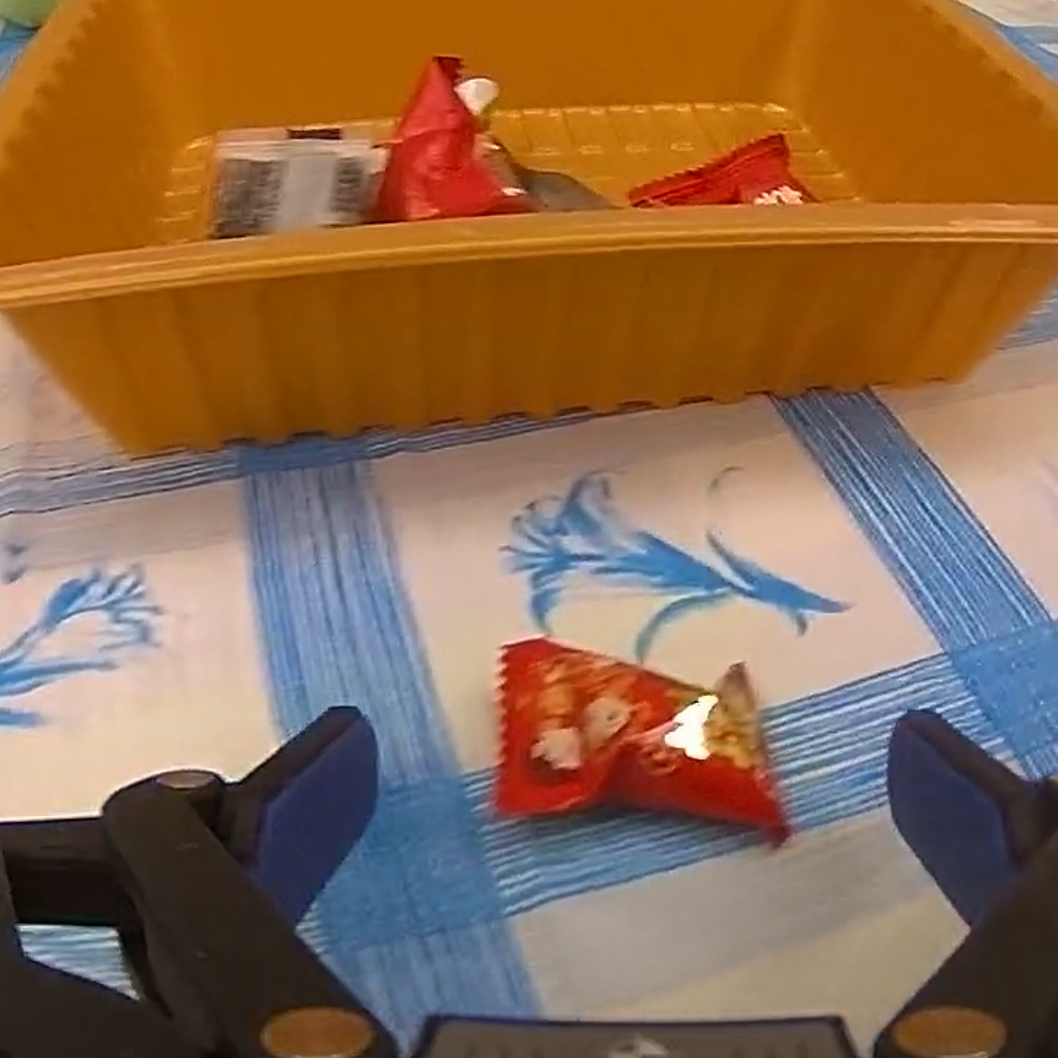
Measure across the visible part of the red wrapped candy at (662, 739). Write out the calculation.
Real size ≈ 4.3 cm
Edge pixels: (497, 725), (764, 749)
Apparent size = √((764 - 497)² + (749 - 725)²) = 268 px
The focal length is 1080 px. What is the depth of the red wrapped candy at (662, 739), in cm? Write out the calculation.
Depth = focal length × real size / apparent size = 1080 × 4.3 / 268 = 17.3 cm
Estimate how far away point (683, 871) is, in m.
0.161
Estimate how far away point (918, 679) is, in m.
0.194
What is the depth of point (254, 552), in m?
0.205
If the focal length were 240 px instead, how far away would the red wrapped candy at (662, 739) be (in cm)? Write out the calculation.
Depth = focal length × real size / apparent size = 240 × 4.3 / 268 = 3.9 cm
